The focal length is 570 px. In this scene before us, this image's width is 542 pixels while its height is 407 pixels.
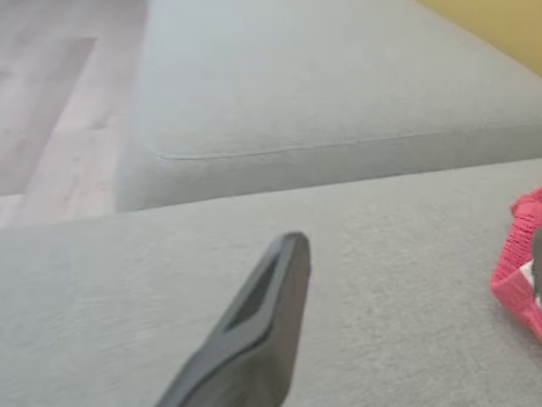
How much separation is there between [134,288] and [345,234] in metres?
0.127

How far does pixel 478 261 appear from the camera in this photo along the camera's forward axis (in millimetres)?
321

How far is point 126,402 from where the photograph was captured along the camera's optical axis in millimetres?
269

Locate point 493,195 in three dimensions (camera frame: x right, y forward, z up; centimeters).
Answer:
(16.3, 39.6, 0.6)

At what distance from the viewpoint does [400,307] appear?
0.971 ft

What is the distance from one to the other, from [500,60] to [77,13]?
2.357 meters

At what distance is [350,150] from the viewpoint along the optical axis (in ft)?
1.974

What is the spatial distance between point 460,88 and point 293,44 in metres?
0.252

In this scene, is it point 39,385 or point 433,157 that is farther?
point 433,157

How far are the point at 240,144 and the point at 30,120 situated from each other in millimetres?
1183

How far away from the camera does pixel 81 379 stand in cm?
28.7

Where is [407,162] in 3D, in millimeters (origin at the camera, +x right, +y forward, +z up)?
(146, 604, 44)

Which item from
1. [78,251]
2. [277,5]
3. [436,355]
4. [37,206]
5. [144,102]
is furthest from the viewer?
[37,206]

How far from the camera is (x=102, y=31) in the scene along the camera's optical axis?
2431 mm

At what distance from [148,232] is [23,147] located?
1.178m

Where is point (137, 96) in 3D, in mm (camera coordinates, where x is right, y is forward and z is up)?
(-160, 763, 133)

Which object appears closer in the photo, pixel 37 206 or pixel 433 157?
pixel 433 157

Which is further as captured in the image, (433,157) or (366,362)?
(433,157)

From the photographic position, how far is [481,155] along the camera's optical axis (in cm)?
61.2

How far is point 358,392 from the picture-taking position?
253 mm

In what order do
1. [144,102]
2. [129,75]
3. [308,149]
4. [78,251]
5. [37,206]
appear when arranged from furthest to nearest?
[129,75]
[37,206]
[144,102]
[308,149]
[78,251]

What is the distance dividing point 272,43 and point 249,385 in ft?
2.553

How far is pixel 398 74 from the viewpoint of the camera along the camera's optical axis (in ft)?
2.253
